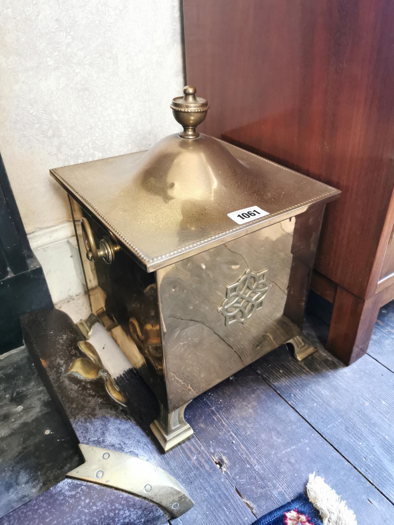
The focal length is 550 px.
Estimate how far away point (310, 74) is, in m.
0.736
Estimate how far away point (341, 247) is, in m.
0.797
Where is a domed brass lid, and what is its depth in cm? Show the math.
Location: (187, 191)
Opposite edges: (71, 195), (338, 191)
Span in the image = sqrt((338 - 71)^2 + (195 - 191)^2) = 267 px
Actual span ≈ 34.6 cm
Distance from the camera = focal length * actual span / span in the image = 550 * 34.6 / 267 = 71.3 cm
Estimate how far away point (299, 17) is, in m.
0.719
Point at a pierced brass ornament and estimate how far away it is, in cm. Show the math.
Location: (244, 297)
Opposite edges: (225, 324), (264, 270)
Span in the image = sqrt((264 - 225)^2 + (324 - 270)^2) = 67 px
Actual span ≈ 9.1 cm
Distance from the camera = focal length * actual span / span in the image = 550 * 9.1 / 67 = 74.7 cm
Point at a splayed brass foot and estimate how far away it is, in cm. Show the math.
Location: (171, 428)
Opposite edges: (165, 451), (177, 408)
Span in the image = sqrt((177 - 165)^2 + (451 - 408)^2) = 45 px
Actual span ≈ 6.2 cm
Distance from the camera = focal length * actual span / span in the image = 550 * 6.2 / 45 = 75.8 cm
